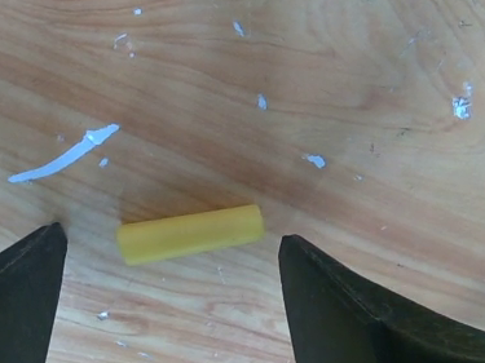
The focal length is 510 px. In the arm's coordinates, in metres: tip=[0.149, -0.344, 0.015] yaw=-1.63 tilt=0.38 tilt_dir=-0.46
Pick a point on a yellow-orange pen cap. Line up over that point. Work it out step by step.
Yellow-orange pen cap: at (170, 238)
Where the gripper would land: (168, 240)
Offset right in the picture: about 0.001 m
Offset up in the picture: about 0.001 m
Picture right, in the arm's axes = (cos(yaw), sin(yaw)) = (cos(-1.63), sin(-1.63)) = (-0.059, -0.998)
Picture up, in the arm's axes = (-sin(yaw), cos(yaw)) = (0.998, -0.059)
Move = offset right * picture right + offset up * picture up = 0.001 * (-0.059, -0.998) + 0.001 * (0.998, -0.059) = (0.001, -0.001) m
Goal = tip + move = (0.149, -0.344) + (0.001, -0.001) = (0.150, -0.345) m
Distance to move = sqrt(0.001^2 + (-0.001)^2) = 0.001 m
Lined up to begin with (within 0.02 m)? 0.001 < 0.02, so yes
